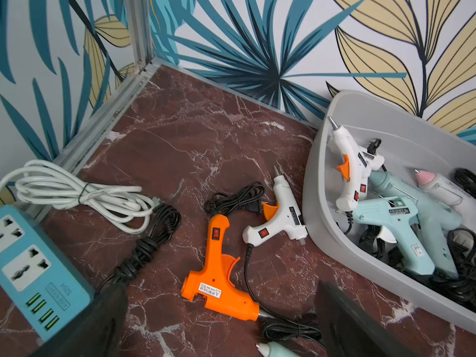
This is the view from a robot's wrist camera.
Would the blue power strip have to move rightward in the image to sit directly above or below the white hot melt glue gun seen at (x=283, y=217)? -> Yes.
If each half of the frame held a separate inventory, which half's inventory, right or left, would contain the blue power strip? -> Left.
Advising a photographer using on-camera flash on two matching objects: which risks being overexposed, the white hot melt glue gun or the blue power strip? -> The blue power strip.
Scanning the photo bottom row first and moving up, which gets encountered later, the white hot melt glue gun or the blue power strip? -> The white hot melt glue gun.
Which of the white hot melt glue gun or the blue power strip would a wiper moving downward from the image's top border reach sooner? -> The white hot melt glue gun.
